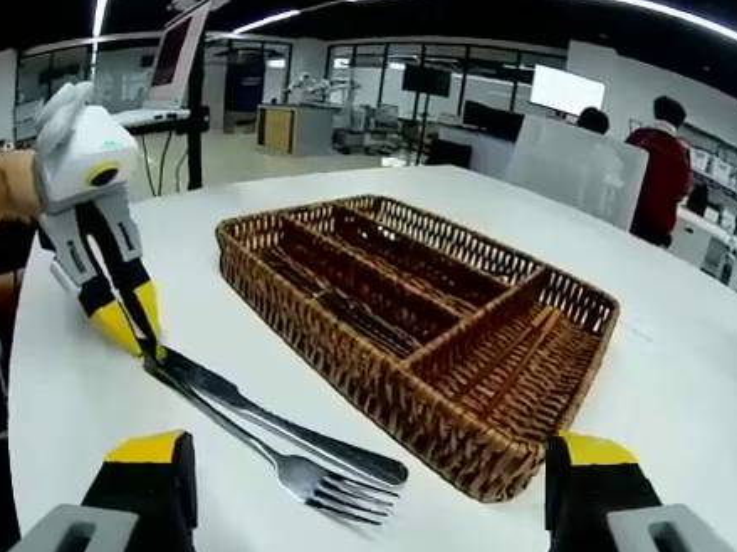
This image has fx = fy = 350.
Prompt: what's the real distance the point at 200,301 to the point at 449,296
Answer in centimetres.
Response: around 24.1 centimetres

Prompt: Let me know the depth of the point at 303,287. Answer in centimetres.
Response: around 33.4 centimetres

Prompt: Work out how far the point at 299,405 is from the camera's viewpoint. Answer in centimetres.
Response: around 21.8 centimetres

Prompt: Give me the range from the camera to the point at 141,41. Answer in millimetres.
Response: around 3793 millimetres

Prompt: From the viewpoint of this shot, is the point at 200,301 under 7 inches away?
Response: no

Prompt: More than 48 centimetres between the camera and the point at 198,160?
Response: yes

